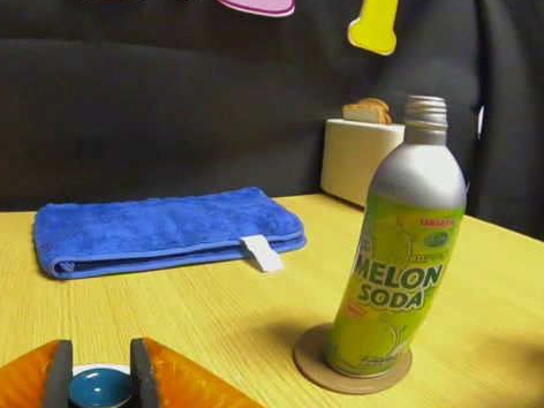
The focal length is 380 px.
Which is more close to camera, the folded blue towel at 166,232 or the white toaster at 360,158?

folded blue towel

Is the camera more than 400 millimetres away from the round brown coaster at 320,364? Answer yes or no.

no

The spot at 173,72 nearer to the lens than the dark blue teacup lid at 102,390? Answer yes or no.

no

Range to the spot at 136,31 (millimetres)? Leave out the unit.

431

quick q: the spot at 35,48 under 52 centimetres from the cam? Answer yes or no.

yes

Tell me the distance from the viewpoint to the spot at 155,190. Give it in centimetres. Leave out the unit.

56.7

